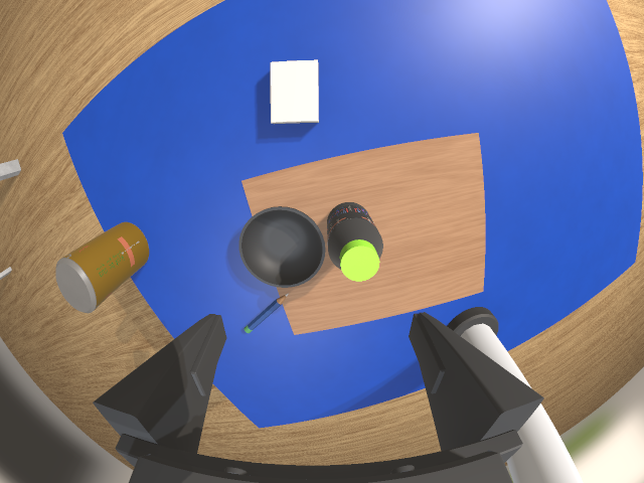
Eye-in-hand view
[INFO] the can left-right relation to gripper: Left.
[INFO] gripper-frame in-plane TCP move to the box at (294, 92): Left by 2.1 cm and up by 11.3 cm.
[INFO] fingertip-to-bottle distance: 11.6 cm.
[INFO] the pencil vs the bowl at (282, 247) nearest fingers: The bowl.
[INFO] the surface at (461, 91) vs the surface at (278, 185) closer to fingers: The surface at (278, 185).
